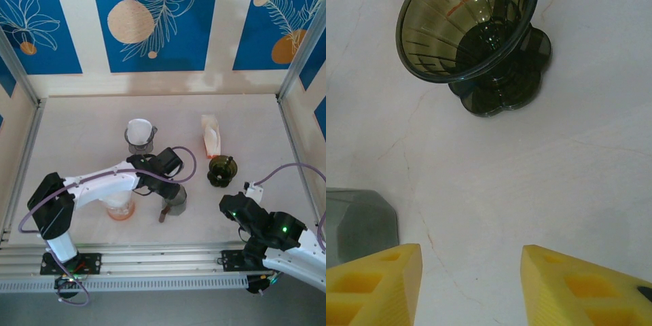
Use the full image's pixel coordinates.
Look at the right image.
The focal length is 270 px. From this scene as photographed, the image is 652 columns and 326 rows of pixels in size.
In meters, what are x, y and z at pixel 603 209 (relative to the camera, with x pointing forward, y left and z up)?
(0.195, -0.081, -0.033)

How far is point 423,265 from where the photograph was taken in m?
0.24

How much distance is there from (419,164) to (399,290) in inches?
7.97

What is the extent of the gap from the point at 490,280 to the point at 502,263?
0.055 ft

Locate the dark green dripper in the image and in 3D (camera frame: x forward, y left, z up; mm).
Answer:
(479,48), at (237, 8, 103)

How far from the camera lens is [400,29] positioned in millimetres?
192

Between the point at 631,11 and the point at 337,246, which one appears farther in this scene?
the point at 631,11

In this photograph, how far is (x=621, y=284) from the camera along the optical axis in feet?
0.22

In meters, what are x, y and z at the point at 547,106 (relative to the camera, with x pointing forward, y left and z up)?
(0.226, -0.048, 0.047)

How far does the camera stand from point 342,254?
0.651 feet

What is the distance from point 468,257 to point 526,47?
18.6 centimetres

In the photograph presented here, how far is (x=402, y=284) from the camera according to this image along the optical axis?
6.9cm

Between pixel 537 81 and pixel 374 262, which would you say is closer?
pixel 374 262

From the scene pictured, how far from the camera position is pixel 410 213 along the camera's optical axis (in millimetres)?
254

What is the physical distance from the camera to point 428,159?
259mm

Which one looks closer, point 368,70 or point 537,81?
point 537,81

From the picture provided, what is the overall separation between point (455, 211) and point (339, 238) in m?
0.10

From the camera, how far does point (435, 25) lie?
212 millimetres
